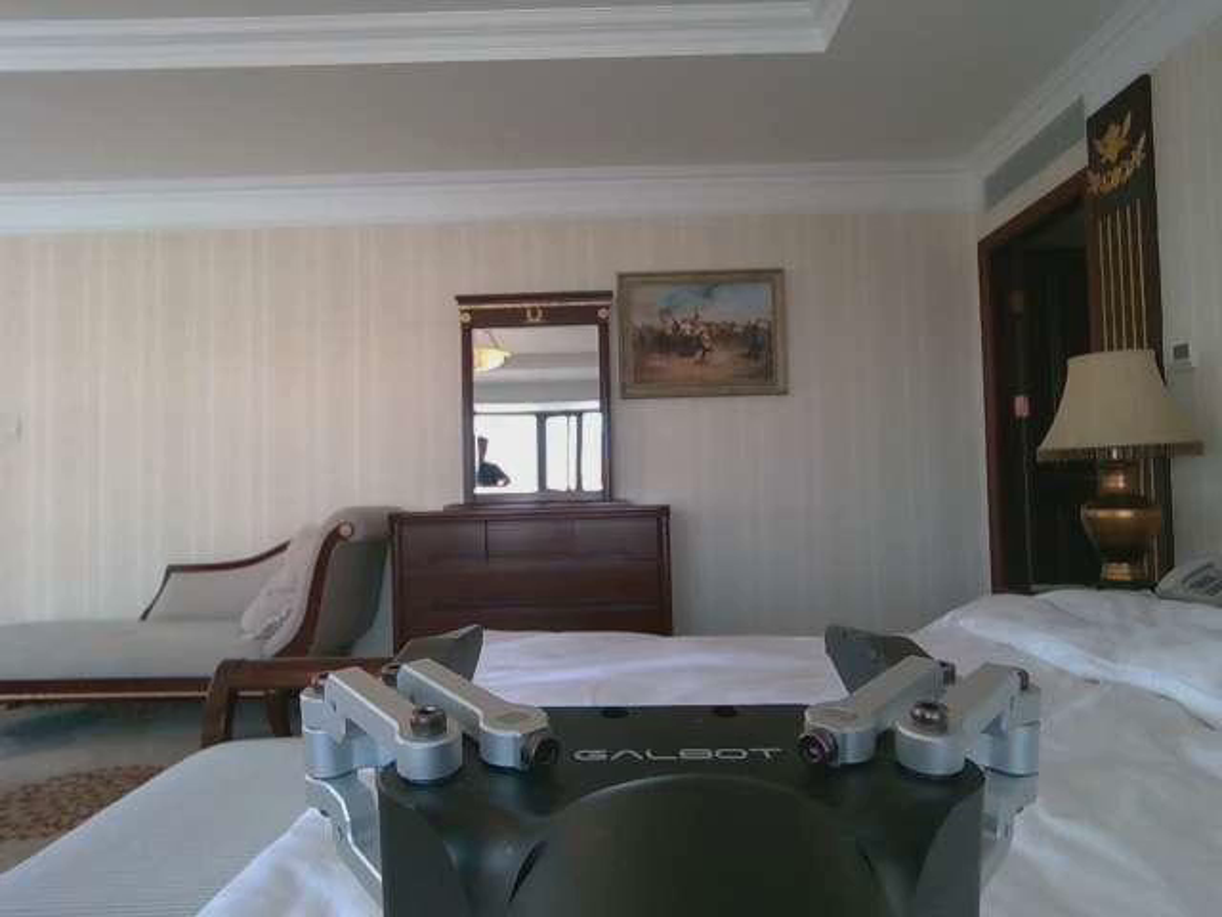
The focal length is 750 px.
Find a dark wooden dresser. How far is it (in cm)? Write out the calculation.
Pixel: (566, 564)
Edges: (394, 579), (669, 563)
Apparent size = √((669 - 394)² + (579 - 563)²) = 275 px
Actual size ≈ 111.9 cm
Distance from the camera = focal length × actual size / apparent size = 750 × 111.9 / 275 = 305.2 cm
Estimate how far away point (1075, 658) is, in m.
1.226
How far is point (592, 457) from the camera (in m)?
3.523
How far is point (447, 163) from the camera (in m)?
3.443
